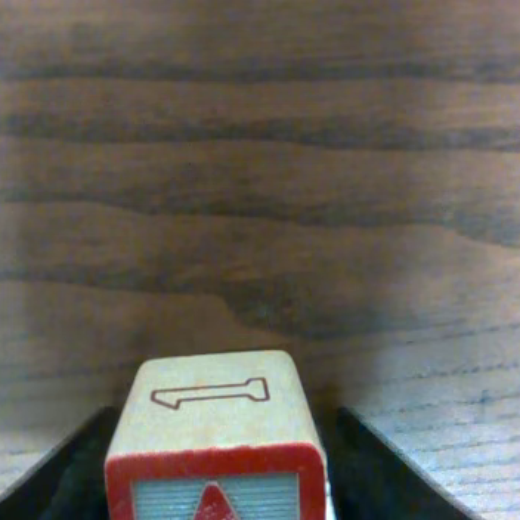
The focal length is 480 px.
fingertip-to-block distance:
1.3 in.
